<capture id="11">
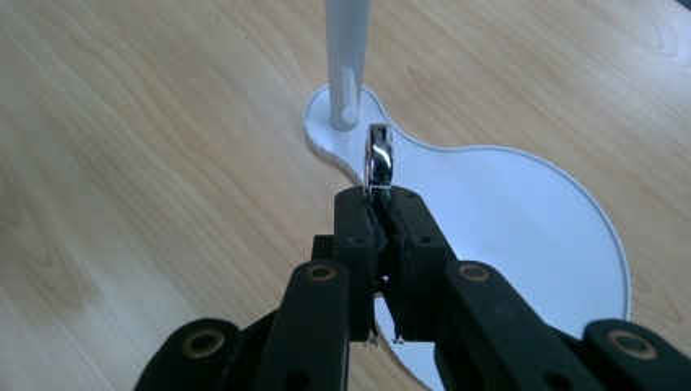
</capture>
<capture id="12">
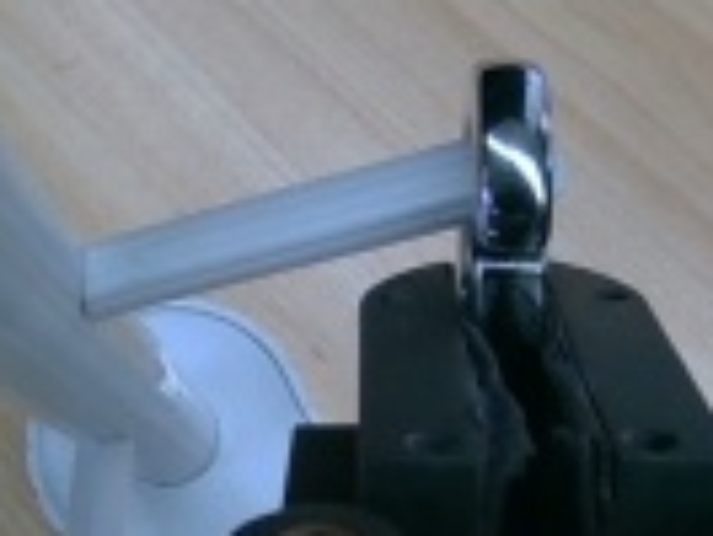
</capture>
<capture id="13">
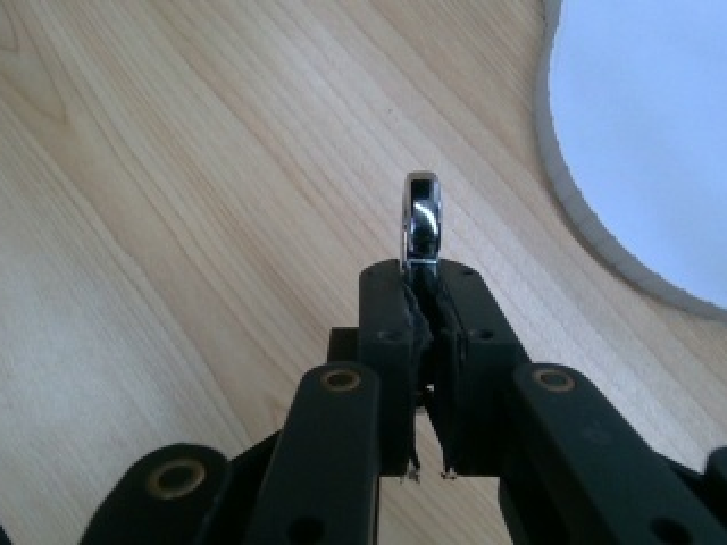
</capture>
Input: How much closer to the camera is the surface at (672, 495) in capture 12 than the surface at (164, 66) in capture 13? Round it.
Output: 5 in
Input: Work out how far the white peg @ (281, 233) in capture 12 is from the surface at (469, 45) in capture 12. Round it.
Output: 8 in
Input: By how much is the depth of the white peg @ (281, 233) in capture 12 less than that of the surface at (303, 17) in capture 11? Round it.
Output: 8 in
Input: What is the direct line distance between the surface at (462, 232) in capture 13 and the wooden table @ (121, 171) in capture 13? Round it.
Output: 5 in
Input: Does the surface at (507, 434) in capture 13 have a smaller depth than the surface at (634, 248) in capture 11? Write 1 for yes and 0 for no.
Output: 1
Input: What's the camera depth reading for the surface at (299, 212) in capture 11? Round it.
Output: 10 in
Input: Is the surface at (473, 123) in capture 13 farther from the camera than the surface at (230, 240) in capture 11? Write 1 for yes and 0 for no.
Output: 0
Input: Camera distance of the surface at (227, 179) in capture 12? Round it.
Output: 11 in
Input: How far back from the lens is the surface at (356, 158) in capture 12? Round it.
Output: 11 in
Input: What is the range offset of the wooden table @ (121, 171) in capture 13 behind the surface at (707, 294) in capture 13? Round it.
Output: 1 in
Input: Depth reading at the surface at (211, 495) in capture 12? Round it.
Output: 9 in
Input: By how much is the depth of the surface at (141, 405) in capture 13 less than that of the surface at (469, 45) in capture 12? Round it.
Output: 4 in
